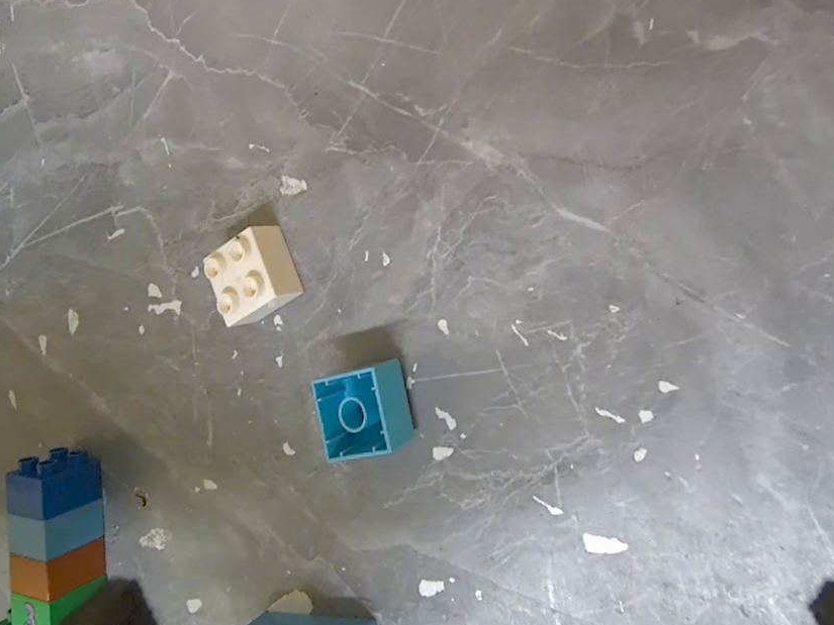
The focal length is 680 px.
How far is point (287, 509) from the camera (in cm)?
31.8
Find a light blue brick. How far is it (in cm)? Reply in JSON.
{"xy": [365, 398], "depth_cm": 27.6}
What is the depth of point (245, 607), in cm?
33.0
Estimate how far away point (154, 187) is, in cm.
35.2
